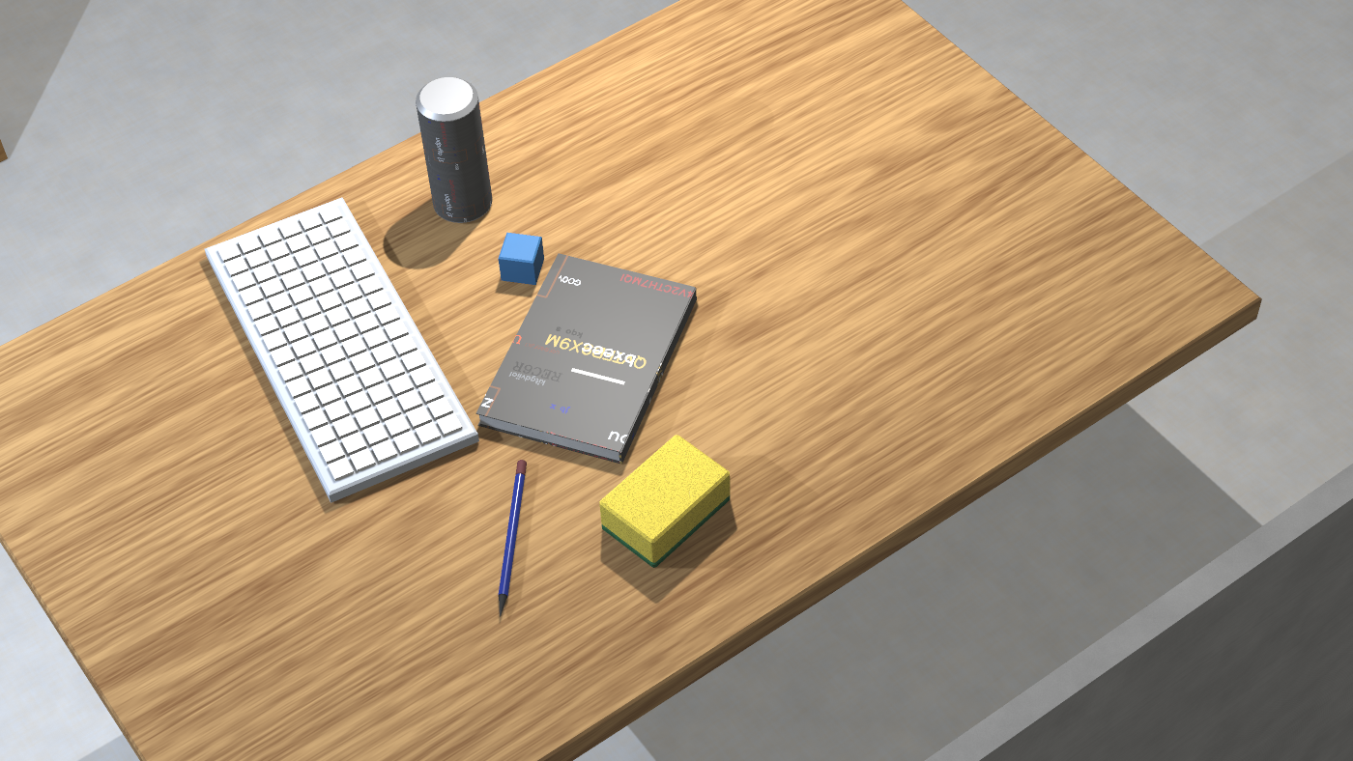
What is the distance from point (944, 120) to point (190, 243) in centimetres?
125.4

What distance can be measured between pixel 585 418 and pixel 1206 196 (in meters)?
1.380

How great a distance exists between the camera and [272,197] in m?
2.905

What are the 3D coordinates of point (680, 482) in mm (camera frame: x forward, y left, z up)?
(1683, -3, -80)

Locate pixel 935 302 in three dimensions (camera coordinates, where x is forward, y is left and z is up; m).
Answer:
(1.839, -0.222, 0.066)

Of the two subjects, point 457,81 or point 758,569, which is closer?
point 758,569

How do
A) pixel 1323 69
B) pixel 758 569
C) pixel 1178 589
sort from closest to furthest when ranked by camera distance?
1. pixel 1178 589
2. pixel 758 569
3. pixel 1323 69

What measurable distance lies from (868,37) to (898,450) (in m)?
0.491

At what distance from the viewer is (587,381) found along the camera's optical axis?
177.4cm

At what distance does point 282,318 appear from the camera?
182.7 centimetres

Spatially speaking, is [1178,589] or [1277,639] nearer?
[1178,589]

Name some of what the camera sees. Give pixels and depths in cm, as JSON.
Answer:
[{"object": "keyboard", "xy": [340, 349], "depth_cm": 180.4}, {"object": "book", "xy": [588, 358], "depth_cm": 179.0}]

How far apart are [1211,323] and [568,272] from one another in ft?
1.794

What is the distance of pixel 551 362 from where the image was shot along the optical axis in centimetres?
178.8

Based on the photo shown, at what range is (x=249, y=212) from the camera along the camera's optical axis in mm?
2888

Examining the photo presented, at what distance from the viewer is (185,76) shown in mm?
3057

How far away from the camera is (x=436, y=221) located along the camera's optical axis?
1915mm

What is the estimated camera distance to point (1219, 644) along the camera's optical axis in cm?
145.9
